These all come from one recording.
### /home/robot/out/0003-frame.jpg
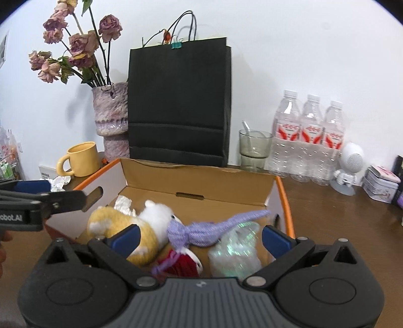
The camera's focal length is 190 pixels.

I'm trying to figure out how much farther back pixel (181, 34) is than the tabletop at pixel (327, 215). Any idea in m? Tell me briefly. by 0.067 m
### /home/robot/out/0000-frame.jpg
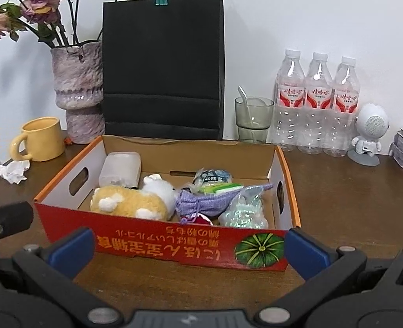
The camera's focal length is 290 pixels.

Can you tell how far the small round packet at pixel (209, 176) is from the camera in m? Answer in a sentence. The depth is 0.498 m.
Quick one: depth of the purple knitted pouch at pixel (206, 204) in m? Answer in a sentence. The purple knitted pouch at pixel (206, 204) sits about 0.383 m away.
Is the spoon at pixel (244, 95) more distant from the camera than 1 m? Nope.
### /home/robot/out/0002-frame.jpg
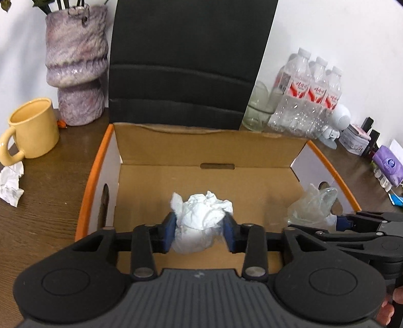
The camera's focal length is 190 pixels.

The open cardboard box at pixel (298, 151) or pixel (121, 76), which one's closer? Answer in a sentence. Pixel (121, 76) is closer.
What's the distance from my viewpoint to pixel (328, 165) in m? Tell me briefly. About 0.271 m.
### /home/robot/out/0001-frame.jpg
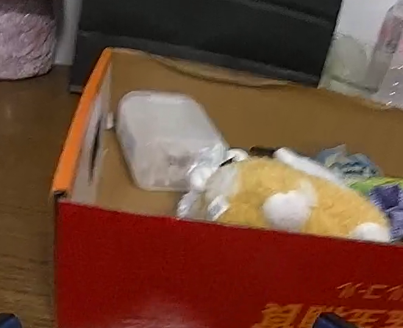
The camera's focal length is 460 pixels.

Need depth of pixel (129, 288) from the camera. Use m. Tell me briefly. Around 0.173 m.
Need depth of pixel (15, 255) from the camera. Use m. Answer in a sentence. Pixel (15, 255) sits about 0.225 m away.
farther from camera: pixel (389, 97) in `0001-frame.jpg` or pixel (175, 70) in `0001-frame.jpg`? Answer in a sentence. Pixel (389, 97) in `0001-frame.jpg` is deeper.
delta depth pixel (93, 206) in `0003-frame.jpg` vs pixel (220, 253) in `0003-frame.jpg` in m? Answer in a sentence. Pixel (93, 206) in `0003-frame.jpg` is farther by 0.104 m.
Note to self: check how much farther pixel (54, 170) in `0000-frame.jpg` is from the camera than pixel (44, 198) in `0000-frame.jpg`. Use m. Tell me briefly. About 0.207 m.
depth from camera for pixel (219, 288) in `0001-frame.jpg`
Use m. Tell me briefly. Roughly 0.176 m from the viewpoint.
